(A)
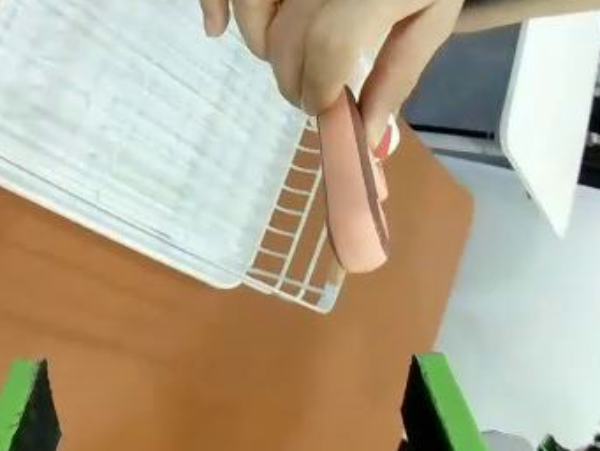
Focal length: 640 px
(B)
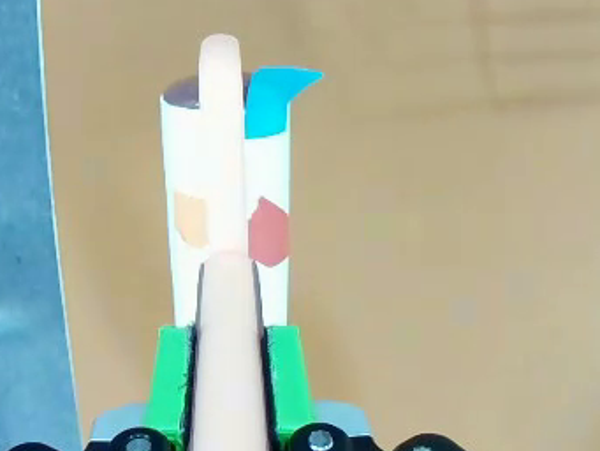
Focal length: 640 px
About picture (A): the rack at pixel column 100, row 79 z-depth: 52.1cm
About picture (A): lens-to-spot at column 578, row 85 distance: 157.4cm
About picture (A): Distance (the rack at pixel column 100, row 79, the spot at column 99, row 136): 4.9cm
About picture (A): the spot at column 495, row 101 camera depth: 327.5cm
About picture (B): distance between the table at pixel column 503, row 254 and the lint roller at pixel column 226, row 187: 40.4cm
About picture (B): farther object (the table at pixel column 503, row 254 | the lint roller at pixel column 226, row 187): the table
